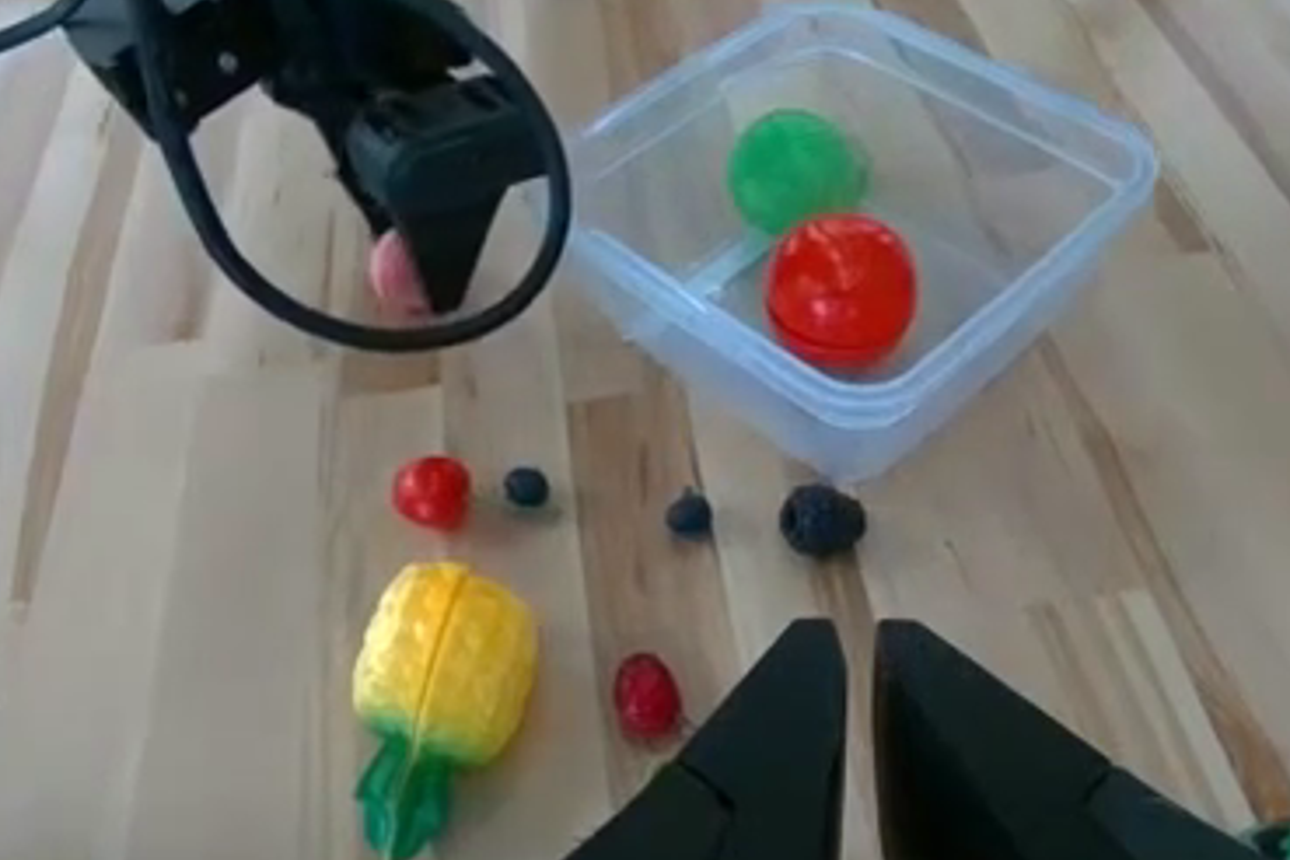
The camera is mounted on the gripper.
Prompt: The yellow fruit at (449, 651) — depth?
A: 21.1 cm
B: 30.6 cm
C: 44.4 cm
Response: B

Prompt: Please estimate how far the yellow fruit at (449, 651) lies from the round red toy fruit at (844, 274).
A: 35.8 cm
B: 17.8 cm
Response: B

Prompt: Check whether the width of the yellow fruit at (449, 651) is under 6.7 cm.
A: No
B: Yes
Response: B

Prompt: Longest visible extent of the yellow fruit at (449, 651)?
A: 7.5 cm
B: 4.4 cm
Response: A

